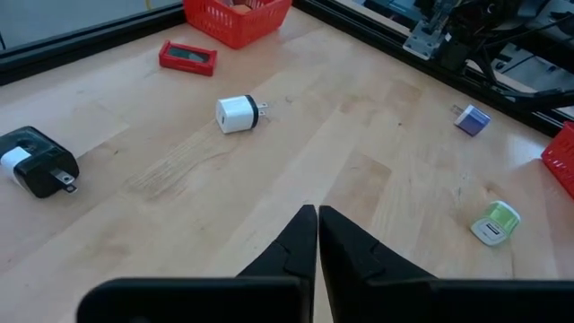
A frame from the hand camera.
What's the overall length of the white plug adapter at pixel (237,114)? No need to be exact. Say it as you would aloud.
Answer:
Five centimetres
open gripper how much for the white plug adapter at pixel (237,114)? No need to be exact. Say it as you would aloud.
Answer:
Three centimetres
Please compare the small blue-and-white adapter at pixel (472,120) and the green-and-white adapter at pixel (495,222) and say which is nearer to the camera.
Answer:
The green-and-white adapter
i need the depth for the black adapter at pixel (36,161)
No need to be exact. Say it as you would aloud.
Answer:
Nineteen centimetres
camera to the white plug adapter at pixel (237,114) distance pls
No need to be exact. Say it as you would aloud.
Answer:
Twenty-eight centimetres
